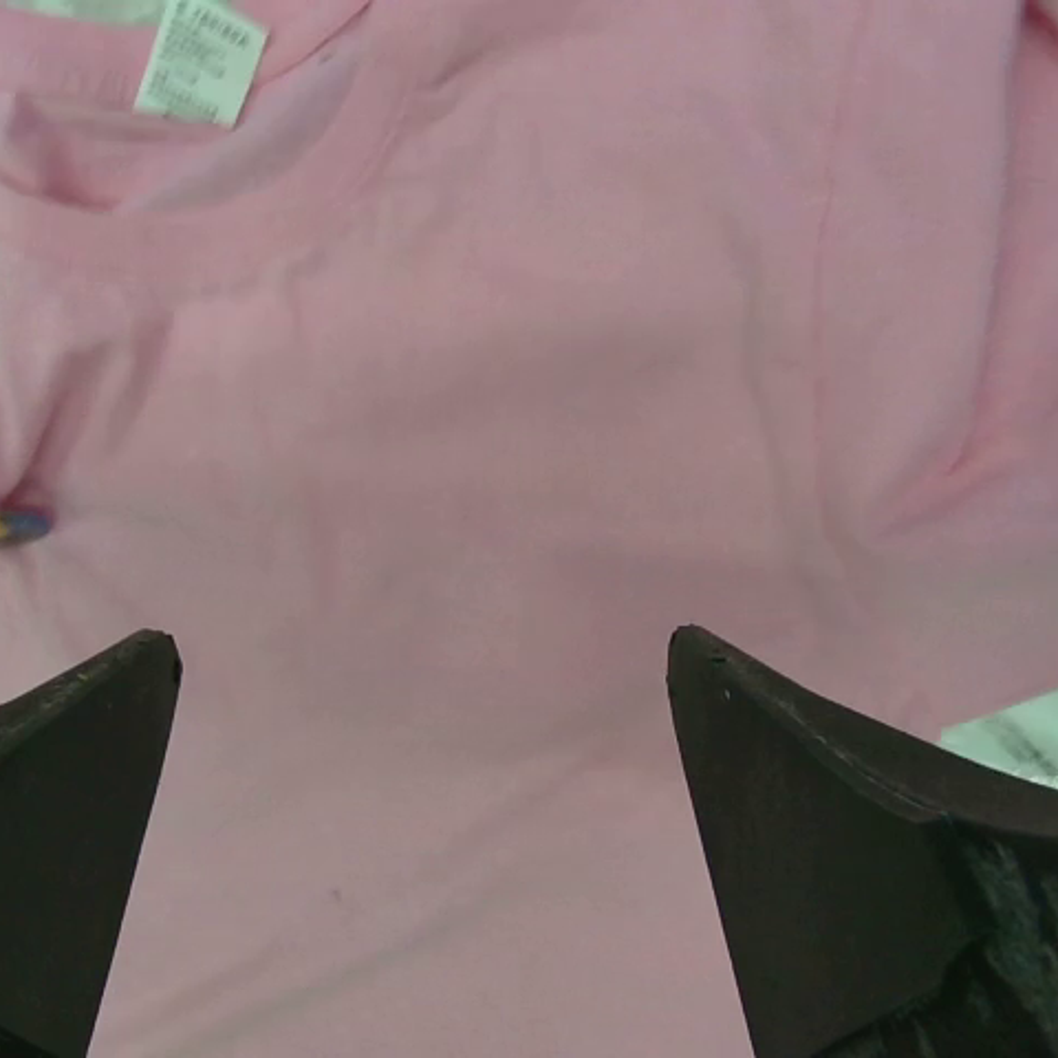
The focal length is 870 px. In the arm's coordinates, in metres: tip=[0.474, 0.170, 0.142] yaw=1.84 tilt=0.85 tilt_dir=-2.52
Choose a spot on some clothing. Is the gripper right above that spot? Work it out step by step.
Clothing: at (563, 331)
Where the gripper would land: (577, 567)
Gap right in the picture: about -0.004 m
Gap up in the picture: about 0.069 m
Picture right, in the arm's axes = (cos(yaw), sin(yaw)) = (cos(1.84), sin(1.84)) = (-0.266, 0.964)
Picture up, in the arm's axes = (-sin(yaw), cos(yaw)) = (-0.964, -0.266)
Move = gap right * picture right + gap up * picture up = -0.004 * (-0.266, 0.964) + 0.069 * (-0.964, -0.266) = (-0.065, -0.022) m
Target = tip + move = (0.474, 0.170) + (-0.065, -0.022) = (0.409, 0.148) m
Distance to move = sqrt((-0.065)^2 + (-0.022)^2) = 0.069 m
Lined up (within 0.02 m)? 0.069 >= 0.02, so no
